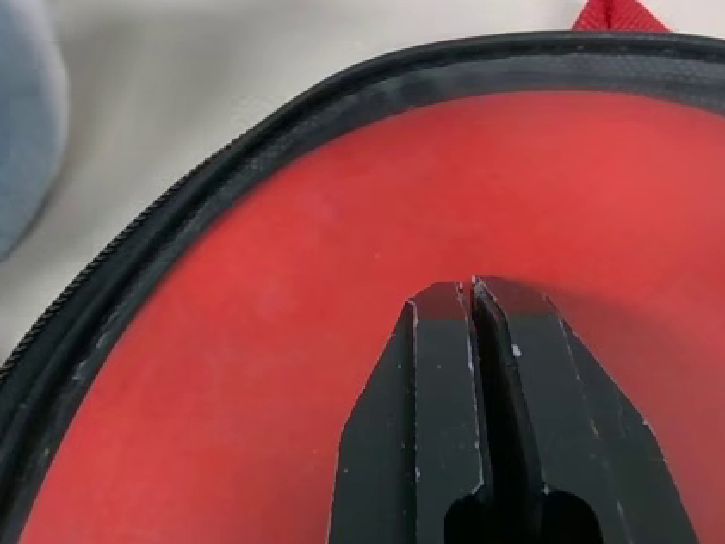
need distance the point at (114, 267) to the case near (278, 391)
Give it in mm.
35 mm

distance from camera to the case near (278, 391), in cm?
11 cm

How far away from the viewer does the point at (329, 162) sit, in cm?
12 cm

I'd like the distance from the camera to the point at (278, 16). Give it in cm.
16 cm

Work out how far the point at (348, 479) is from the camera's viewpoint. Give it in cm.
6 cm

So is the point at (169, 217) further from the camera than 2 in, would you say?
Yes

